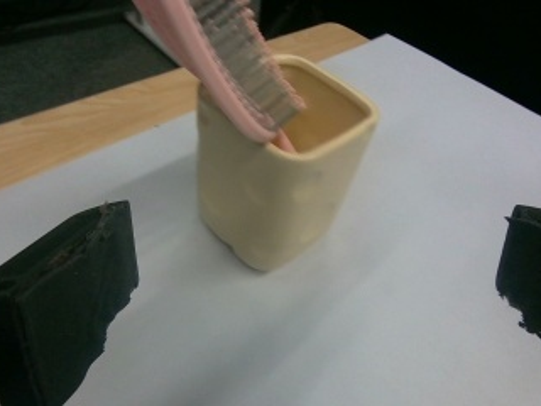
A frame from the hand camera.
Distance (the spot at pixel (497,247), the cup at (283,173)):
229 mm
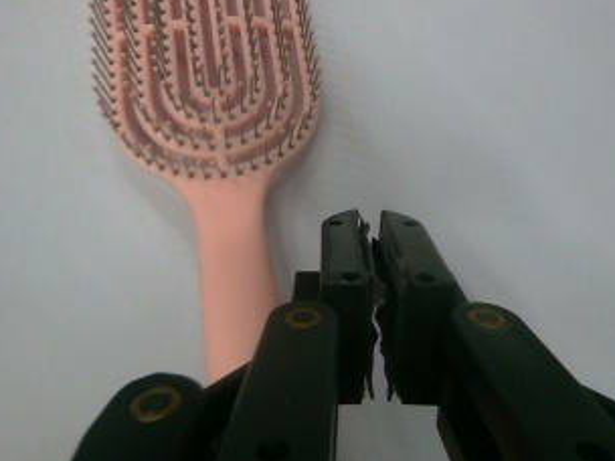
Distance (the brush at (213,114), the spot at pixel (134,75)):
30 mm
